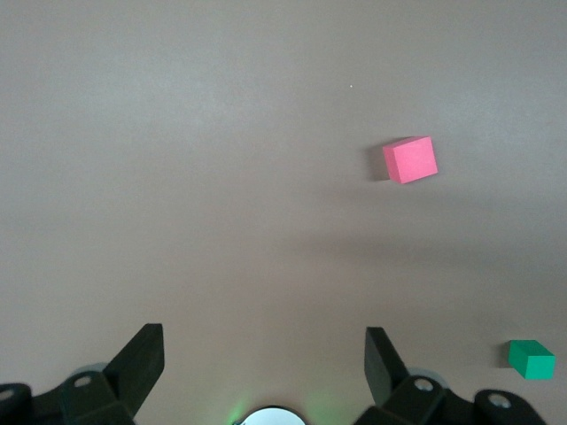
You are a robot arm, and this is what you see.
Query: Pixel (497,126) is how far from the camera? Tell me briefly.
Result: The camera sees pixel (497,126) at a depth of 57.6 cm.
Query: depth of pixel (103,214)
Tell me briefly.
Result: The camera depth at pixel (103,214) is 61.1 cm.
Query: Can you tell how far pixel (10,282) is from the camera? Tell me briefly.
Result: Measured from the camera, pixel (10,282) is 64.0 cm away.
Query: distance from camera to pixel (207,81)? Tell me briefly.
Result: Pixel (207,81) appears at a camera distance of 56.1 cm.
Query: Depth estimate for pixel (41,217), please. Use a full sentence.
Result: The estimated depth of pixel (41,217) from the camera is 61.2 cm.
